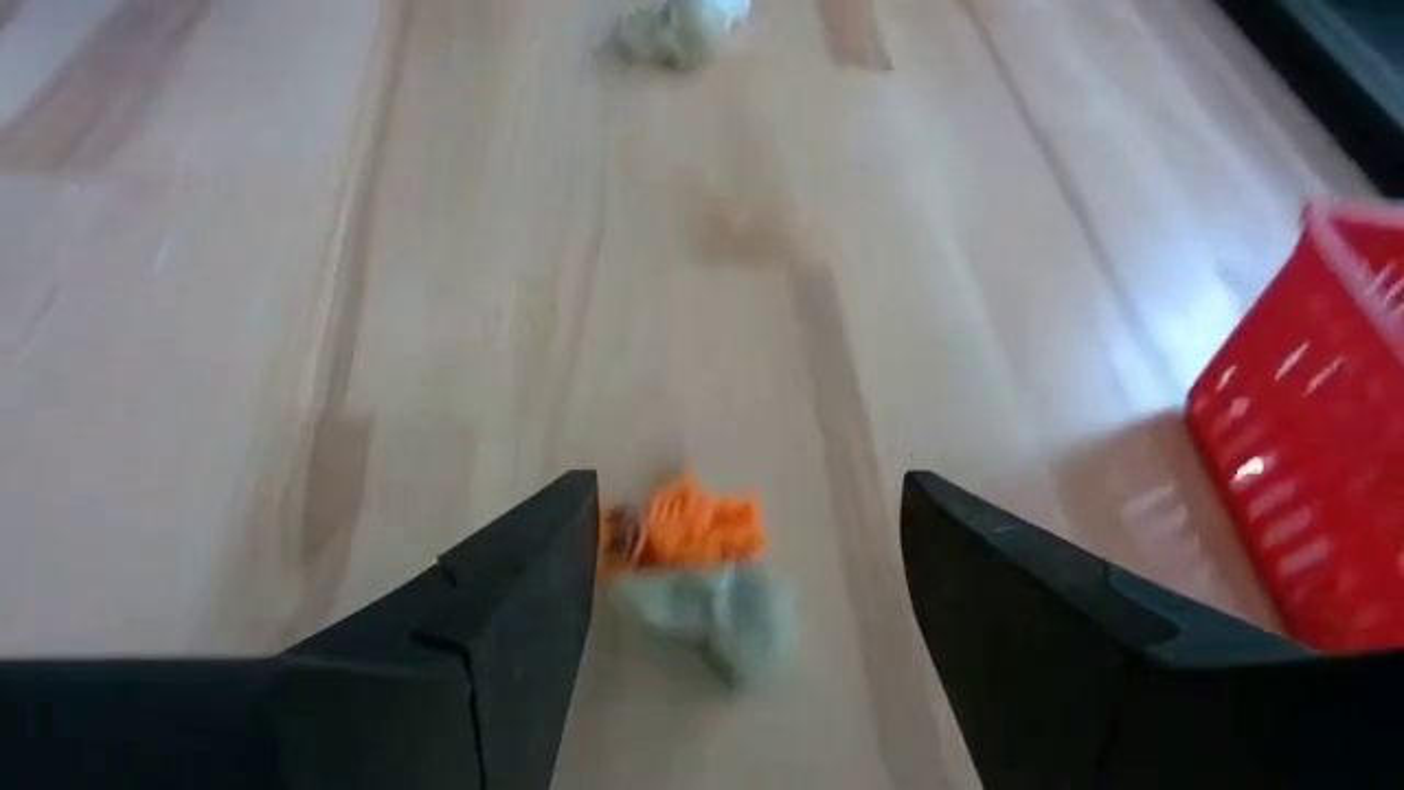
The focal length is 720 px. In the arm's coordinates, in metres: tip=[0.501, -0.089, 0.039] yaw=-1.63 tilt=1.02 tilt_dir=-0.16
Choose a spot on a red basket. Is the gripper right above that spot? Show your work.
Red basket: at (1295, 418)
Spot straight below the gripper: (736, 570)
Error right in the image ≈ 0.121 m
Error up in the image ≈ 0.035 m
Image right, in the arm's axes = (cos(yaw), sin(yaw)) = (cos(-1.63), sin(-1.63)) = (-0.059, -0.998)
Image up, in the arm's axes = (-sin(yaw), cos(yaw)) = (0.998, -0.059)
Move = error right × image right + error up × image up = 0.121 × (-0.059, -0.998) + 0.035 × (0.998, -0.059) = (0.028, -0.123) m
Target = tip + move = (0.501, -0.089) + (0.028, -0.123) = (0.529, -0.212) m
Distance to move = √(0.028² + (-0.123)²) = 0.126 m
Lined up (within 0.02 m)? 0.126 ≥ 0.02, so no
